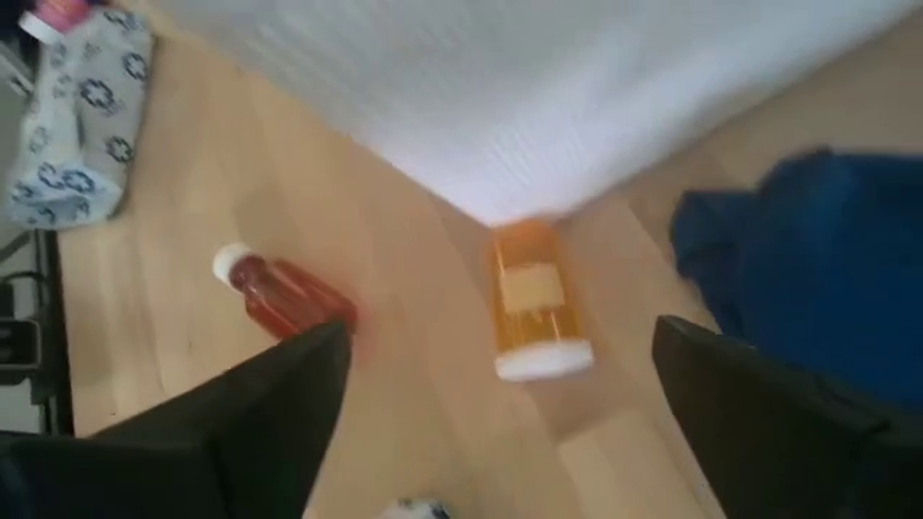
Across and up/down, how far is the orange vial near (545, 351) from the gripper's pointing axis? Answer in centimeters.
Right: 2.6 cm, down: 5.4 cm.

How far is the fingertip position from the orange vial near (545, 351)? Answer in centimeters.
9.9 cm.

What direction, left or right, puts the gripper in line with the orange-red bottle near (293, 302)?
Left.

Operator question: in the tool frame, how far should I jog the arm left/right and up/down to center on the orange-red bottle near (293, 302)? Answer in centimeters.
Left: 10.9 cm, down: 6.7 cm.

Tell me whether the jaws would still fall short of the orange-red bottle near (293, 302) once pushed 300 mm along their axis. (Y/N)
N.

